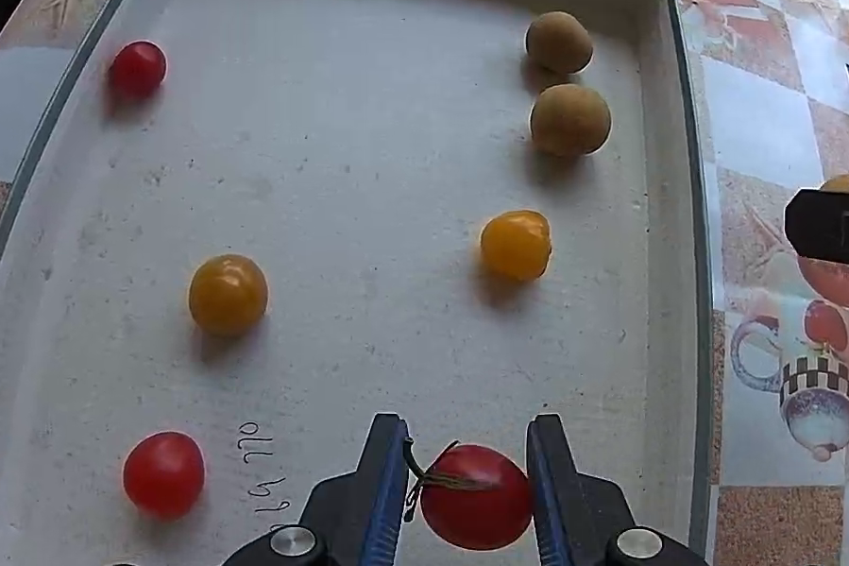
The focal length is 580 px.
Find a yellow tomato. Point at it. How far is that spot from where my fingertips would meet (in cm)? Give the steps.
Where the fingertips would meet: pixel (466, 434), depth: about 13.1 cm
Yellow tomato: pixel (517, 239), depth: about 17.2 cm
Forward = object depth - fingertip depth = 17.2 - 13.1 = 4.1 cm
Right of the fingertips: about 1.5 cm
Down from the fingertips: about -4.7 cm
Total distance = sqrt(forward^2 + right^2 + down^2) = sqrt(4.1^2 + 1.5^2 + (-4.7)^2) = 6.4 cm
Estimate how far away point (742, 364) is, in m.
0.197
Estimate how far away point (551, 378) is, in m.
0.178
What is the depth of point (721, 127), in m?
0.233
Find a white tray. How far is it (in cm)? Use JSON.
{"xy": [332, 128], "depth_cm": 19.2}
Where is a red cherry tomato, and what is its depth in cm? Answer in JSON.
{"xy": [165, 465], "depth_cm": 13.1}
